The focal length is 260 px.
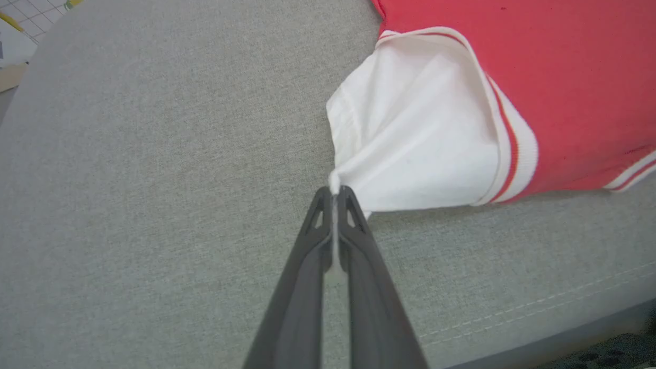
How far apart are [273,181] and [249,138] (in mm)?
38

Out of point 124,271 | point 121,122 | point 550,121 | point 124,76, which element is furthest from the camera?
point 124,76

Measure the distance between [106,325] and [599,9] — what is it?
403mm

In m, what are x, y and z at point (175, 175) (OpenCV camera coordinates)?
(-0.109, -0.007, 0.181)

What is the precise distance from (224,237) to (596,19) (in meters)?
0.296

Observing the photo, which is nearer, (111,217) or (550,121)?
(550,121)

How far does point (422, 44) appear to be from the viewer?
157 mm

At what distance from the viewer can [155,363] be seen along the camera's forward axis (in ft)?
0.498

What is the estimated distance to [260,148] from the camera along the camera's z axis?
17.8 cm

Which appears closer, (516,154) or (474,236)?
(516,154)

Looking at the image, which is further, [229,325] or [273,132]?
[273,132]

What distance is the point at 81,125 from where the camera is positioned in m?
0.214

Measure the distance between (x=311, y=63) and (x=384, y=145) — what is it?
11.1 cm

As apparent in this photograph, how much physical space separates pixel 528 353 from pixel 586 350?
30 mm

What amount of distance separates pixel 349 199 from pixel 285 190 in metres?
0.080

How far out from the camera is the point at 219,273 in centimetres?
16.0

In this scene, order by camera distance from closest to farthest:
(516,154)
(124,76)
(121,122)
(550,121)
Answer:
(516,154), (550,121), (121,122), (124,76)

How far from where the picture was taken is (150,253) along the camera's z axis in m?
0.167

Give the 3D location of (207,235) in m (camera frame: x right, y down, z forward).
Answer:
(-0.078, 0.033, 0.166)

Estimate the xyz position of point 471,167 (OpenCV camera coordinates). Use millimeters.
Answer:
(67, -8, 120)

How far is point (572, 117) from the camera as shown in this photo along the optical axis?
144 millimetres

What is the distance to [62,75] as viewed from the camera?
0.251 metres

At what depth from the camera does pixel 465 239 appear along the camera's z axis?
152 millimetres
